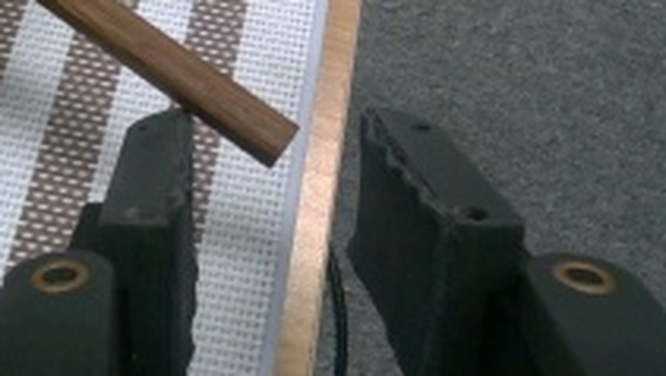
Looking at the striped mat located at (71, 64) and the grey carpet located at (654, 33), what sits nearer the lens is the striped mat.
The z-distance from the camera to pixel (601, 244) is 88cm.
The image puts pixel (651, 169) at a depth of 92cm.
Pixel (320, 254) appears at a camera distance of 15cm.
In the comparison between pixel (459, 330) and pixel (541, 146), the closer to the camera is pixel (459, 330).
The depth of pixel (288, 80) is 14cm.
